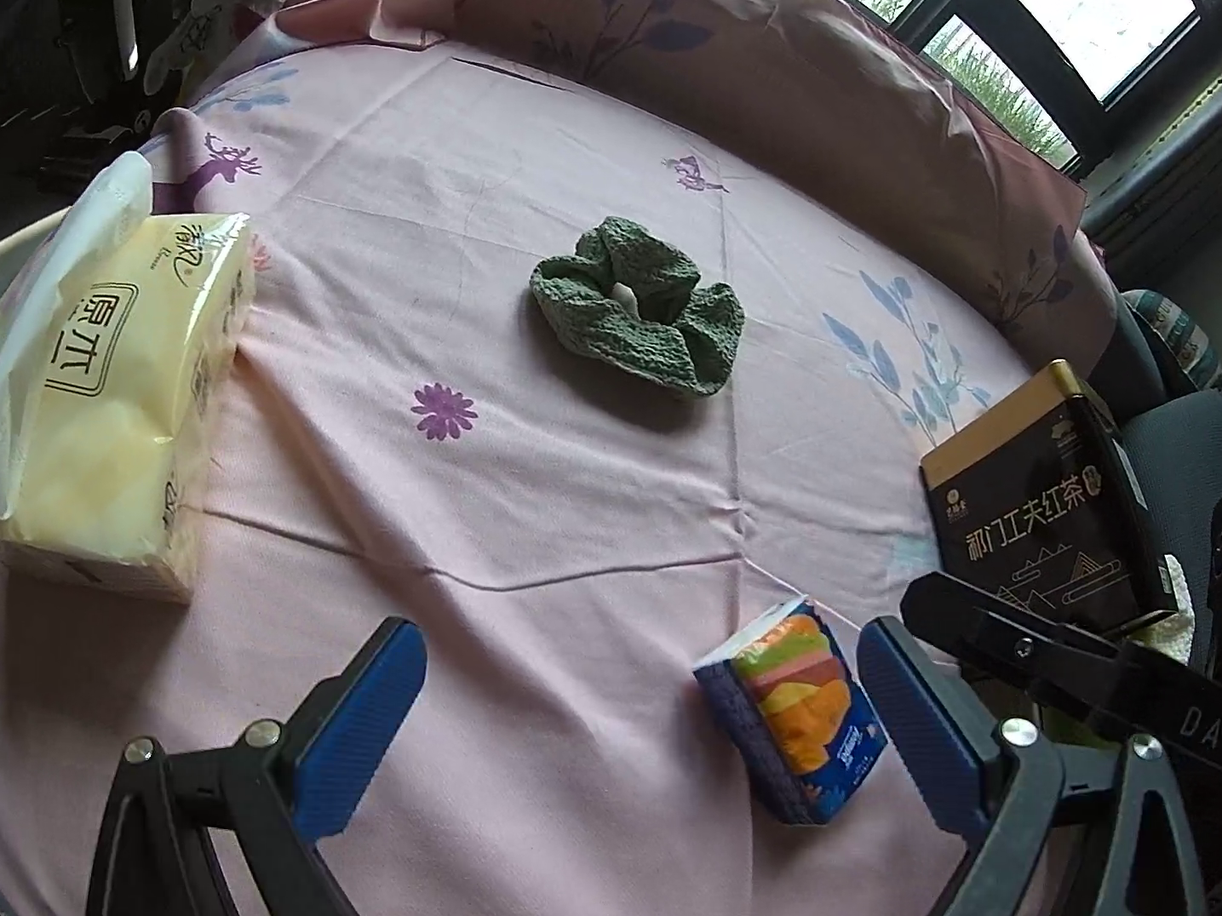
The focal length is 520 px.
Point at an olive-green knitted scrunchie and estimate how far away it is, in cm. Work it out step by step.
Position in the image: (682, 337)
Edge pixels: (540, 262), (738, 338)
Size in the image = √((738 - 540)² + (338 - 262)²) = 212 px
Real size ≈ 9.9 cm
Depth = focal length · real size / size in the image = 520 · 9.9 / 212 = 24.3 cm
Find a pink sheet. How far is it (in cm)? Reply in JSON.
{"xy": [559, 844], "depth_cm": 12.5}
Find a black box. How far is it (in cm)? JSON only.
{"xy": [1037, 502], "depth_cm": 21.7}
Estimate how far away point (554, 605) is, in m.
0.167
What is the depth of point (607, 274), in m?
0.227
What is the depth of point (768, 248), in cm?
34.5
